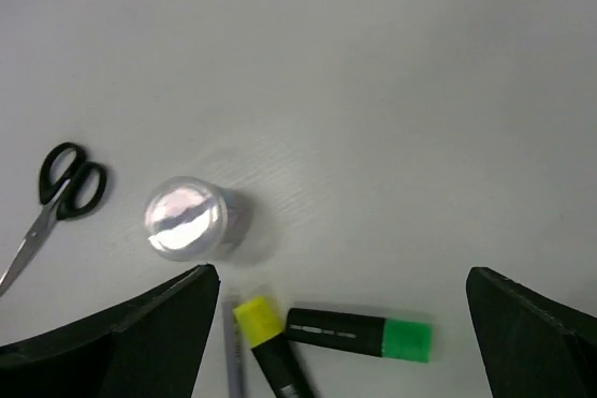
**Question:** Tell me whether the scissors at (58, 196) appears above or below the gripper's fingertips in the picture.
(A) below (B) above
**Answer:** B

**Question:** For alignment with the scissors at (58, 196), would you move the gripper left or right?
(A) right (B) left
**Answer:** B

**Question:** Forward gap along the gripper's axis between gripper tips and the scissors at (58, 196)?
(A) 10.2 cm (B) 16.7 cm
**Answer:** B

